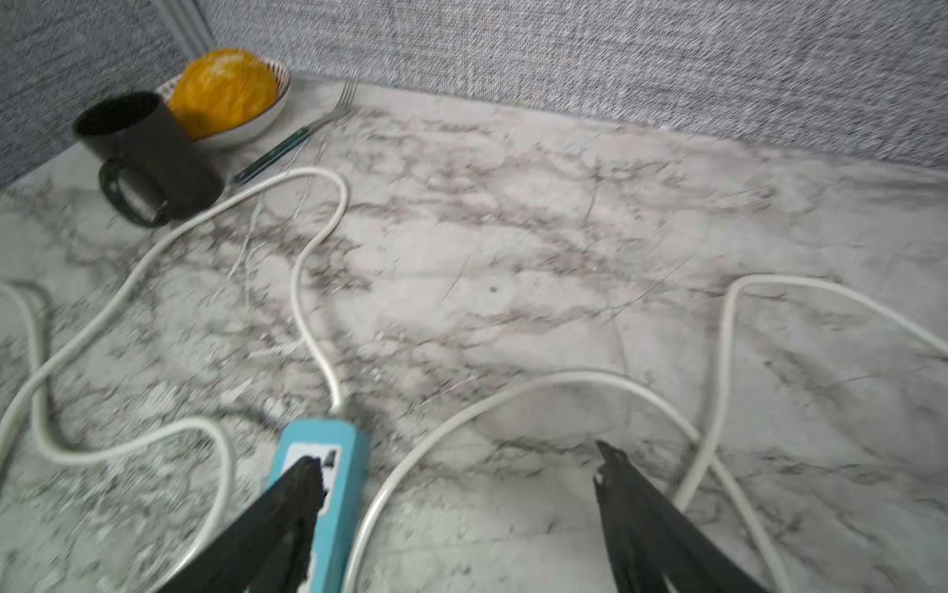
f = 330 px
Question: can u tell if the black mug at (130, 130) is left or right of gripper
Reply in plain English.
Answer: Relative to the gripper, the black mug is on the left.

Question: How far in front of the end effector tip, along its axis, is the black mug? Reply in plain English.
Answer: Projected onto the approach axis, the distance from the fingertips to the black mug comes to 281 mm.

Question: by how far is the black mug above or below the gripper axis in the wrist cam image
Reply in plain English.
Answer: To line the gripper up with the black mug in its own frame, it must move 72 mm up.

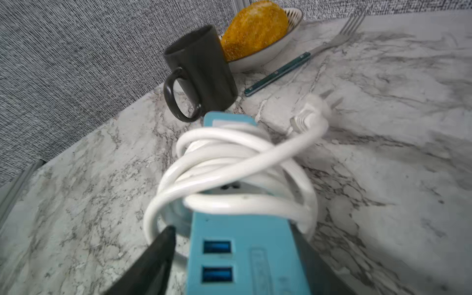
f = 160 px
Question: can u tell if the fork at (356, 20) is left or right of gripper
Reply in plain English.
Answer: Relative to the gripper, the fork is on the right.

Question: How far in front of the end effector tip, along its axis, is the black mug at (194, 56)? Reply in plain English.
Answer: Projected onto the approach axis, the distance from the fingertips to the black mug comes to 176 mm.

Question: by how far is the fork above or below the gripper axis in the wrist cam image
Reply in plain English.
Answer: To line the gripper up with the fork in its own frame, it must move 143 mm up.

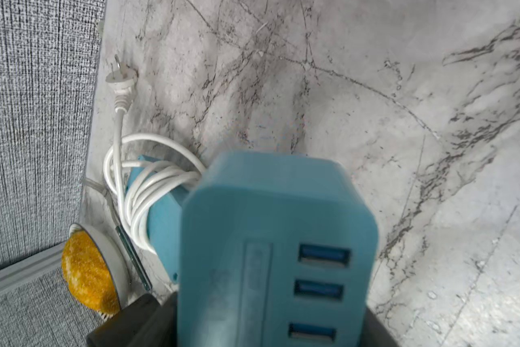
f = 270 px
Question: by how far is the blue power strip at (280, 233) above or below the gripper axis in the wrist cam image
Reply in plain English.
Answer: To line the gripper up with the blue power strip at (280, 233) in its own frame, it must move 40 mm up.

